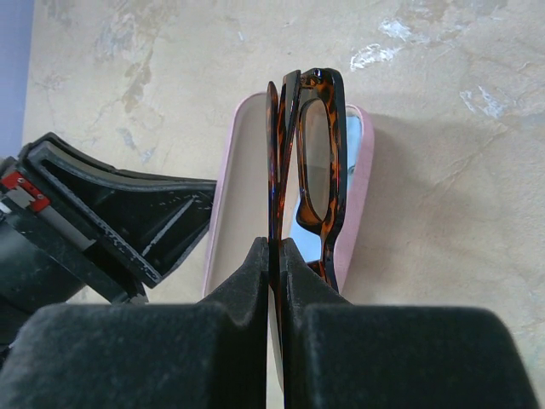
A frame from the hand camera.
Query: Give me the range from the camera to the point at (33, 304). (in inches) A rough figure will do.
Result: Approximately 7 inches.
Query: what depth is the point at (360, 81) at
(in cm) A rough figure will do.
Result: The point at (360, 81) sits about 22 centimeters away.
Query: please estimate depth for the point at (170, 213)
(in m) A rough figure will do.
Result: It's roughly 0.21 meters from the lens.
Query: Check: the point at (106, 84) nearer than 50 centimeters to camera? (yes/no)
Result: yes
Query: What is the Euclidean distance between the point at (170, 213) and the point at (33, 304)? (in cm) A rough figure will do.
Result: About 9 centimeters, straight-line.
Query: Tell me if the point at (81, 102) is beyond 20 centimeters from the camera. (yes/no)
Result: yes
